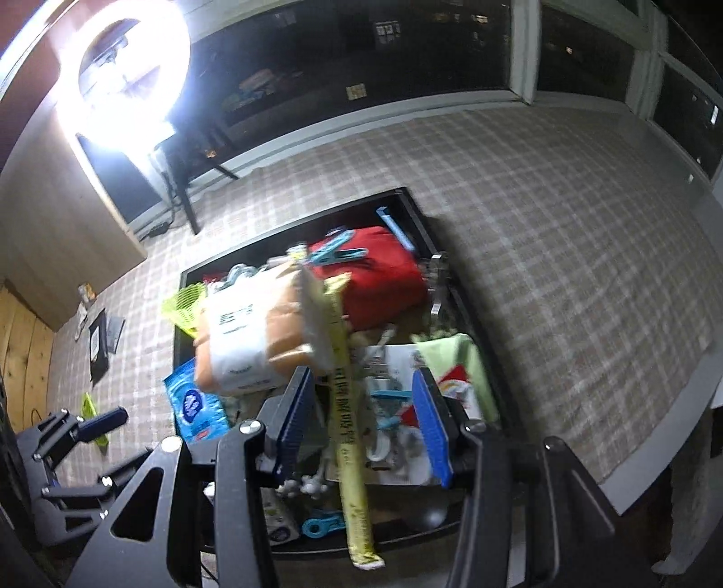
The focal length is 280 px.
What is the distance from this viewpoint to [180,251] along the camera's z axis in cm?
40.8

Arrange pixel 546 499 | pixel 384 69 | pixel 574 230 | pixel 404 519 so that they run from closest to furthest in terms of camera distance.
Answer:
1. pixel 546 499
2. pixel 404 519
3. pixel 574 230
4. pixel 384 69

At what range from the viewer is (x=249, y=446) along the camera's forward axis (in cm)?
6.7

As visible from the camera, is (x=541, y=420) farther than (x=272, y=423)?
Yes

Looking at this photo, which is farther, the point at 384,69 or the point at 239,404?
the point at 384,69

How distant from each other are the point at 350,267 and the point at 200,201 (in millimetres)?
419

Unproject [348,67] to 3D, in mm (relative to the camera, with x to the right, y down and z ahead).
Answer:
(-22, -443, 387)

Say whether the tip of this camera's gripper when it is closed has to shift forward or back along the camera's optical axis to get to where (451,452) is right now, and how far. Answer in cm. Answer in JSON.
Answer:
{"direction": "back", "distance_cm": 6.1}

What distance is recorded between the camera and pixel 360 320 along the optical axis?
24.6 centimetres

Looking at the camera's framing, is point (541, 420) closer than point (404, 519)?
No

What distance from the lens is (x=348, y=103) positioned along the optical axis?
1.492 ft

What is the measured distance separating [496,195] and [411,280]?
204 mm

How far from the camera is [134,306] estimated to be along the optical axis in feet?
1.241

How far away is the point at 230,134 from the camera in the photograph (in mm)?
436

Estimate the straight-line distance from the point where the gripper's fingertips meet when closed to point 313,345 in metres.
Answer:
0.052

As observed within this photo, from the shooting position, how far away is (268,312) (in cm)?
17.7

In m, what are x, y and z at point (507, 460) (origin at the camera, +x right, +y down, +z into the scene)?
(0.038, 0.041, 0.057)

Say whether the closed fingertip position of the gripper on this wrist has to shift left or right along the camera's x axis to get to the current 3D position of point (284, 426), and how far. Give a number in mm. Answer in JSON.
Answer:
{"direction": "left", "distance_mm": 24}

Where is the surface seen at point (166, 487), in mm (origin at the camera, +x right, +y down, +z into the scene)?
(-48, 46, 44)

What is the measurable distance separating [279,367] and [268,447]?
0.330 feet

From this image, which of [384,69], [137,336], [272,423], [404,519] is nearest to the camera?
[272,423]

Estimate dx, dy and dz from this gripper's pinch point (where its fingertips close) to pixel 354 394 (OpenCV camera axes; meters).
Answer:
(-0.005, 0.031, 0.067)

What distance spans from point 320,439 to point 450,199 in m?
0.317

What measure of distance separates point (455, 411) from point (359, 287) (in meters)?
0.166

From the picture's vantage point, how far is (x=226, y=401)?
21.6cm

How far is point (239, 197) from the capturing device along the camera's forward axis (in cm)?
43.6

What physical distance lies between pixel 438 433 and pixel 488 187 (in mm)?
363
